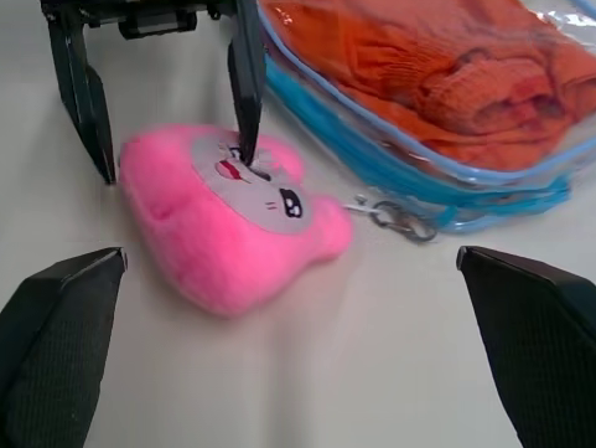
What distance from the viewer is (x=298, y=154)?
26.6 centimetres

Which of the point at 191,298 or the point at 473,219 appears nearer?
the point at 191,298

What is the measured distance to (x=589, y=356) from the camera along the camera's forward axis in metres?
0.067

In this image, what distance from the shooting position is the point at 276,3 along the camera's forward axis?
307 millimetres

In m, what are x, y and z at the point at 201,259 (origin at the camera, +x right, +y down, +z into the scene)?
(-0.035, 0.013, 0.175)

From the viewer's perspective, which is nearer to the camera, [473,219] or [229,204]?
[229,204]

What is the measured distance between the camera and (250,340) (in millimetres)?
200

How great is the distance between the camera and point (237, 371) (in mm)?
191

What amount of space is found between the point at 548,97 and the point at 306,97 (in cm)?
13.7

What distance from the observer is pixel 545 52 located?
304 millimetres

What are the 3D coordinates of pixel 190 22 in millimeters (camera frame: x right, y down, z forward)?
(-51, -95, 226)

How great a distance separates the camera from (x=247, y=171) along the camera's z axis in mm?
197

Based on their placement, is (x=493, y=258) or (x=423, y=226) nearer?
(x=493, y=258)

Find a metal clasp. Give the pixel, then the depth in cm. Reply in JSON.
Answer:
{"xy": [394, 217], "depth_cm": 25.2}

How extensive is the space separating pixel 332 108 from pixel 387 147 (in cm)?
3.7

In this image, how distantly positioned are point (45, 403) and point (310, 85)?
235 mm

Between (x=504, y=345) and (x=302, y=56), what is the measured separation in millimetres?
233

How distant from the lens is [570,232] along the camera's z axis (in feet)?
0.859
